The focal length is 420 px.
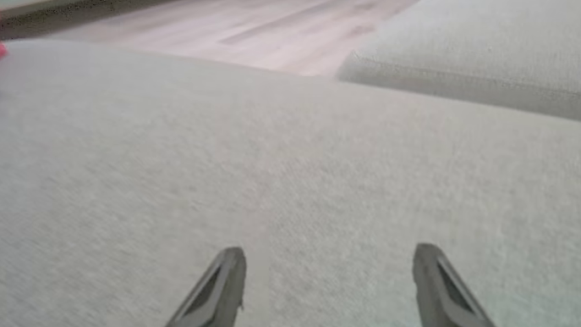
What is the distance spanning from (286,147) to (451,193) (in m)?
0.09

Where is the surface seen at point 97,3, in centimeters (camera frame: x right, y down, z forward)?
(-112.2, -92.2, 266.7)

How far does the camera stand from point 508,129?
248mm

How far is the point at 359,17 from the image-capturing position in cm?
228.6

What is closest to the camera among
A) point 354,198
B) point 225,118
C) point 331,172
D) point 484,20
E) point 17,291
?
point 17,291

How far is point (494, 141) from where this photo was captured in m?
0.23

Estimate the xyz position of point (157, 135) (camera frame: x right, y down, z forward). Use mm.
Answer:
(-74, -15, 246)

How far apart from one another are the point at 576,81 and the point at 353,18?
1.93 metres

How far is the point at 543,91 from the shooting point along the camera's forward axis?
445 mm

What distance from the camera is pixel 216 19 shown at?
2298 mm

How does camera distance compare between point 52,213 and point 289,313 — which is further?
point 52,213

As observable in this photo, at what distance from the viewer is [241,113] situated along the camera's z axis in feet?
0.89

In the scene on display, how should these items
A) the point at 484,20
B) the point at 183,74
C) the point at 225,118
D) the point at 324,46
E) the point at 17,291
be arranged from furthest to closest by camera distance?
1. the point at 324,46
2. the point at 484,20
3. the point at 183,74
4. the point at 225,118
5. the point at 17,291

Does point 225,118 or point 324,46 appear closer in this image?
point 225,118

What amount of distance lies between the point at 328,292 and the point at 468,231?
0.212ft

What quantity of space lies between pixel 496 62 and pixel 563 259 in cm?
39.5

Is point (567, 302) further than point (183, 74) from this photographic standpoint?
No

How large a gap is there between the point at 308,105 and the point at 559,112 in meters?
0.32

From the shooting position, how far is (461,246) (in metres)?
0.15

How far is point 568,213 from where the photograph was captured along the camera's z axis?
167mm

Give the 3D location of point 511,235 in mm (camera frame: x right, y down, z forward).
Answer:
(87, 28, 156)

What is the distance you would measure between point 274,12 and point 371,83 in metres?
2.02

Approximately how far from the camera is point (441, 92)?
19.55 inches
